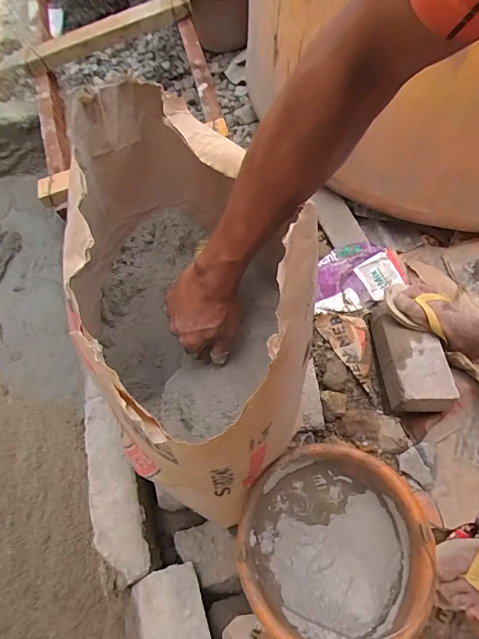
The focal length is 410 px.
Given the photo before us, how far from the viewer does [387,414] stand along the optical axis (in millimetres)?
820

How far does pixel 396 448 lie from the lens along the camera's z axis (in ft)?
2.51

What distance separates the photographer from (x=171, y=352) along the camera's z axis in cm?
62.2

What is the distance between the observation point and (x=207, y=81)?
0.99 meters

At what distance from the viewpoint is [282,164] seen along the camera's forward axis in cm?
32.3

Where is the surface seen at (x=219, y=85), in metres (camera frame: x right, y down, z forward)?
(-0.061, -0.714, 1.261)

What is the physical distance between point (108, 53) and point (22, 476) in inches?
53.70

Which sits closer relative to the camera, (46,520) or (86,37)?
(46,520)

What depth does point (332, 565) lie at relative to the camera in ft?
1.86

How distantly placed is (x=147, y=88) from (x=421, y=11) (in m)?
0.29

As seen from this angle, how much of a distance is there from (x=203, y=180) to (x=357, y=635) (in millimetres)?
614

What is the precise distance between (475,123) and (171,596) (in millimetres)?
883

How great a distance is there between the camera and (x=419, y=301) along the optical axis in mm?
802

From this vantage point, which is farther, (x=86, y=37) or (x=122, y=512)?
(x=86, y=37)

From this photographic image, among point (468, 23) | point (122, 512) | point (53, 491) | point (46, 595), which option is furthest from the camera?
point (53, 491)

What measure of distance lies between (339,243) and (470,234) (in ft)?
0.97

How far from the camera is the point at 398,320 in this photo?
819mm

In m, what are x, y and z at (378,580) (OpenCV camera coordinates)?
(0.186, 0.350, 0.555)

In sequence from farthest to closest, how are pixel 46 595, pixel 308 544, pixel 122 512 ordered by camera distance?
pixel 46 595 → pixel 122 512 → pixel 308 544

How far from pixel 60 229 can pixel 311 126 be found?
1.08 meters

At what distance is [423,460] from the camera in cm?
74.1

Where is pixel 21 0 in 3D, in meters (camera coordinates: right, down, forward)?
(-0.948, -1.387, 1.798)

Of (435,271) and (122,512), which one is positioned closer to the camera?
(122,512)
